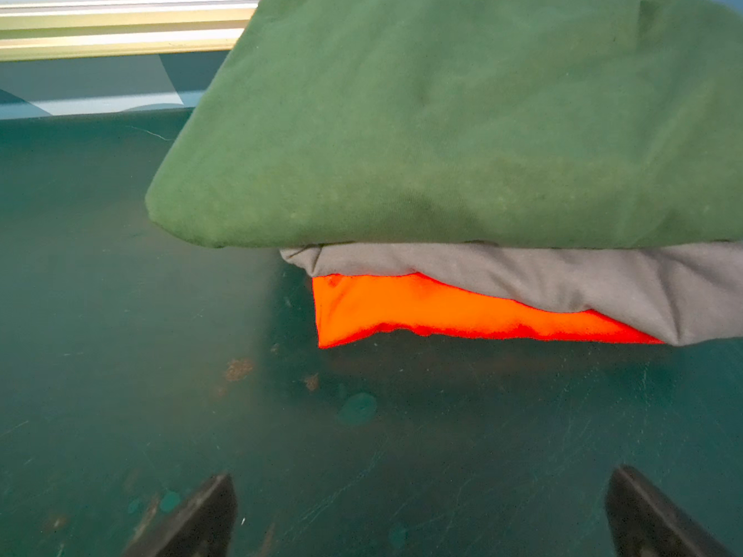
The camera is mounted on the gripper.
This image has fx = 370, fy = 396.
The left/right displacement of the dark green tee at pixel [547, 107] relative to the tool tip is 62 mm to the right.
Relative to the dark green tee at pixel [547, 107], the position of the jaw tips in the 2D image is lower.
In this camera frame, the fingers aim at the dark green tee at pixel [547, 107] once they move up.
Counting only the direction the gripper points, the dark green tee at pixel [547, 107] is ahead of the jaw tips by 112 mm.
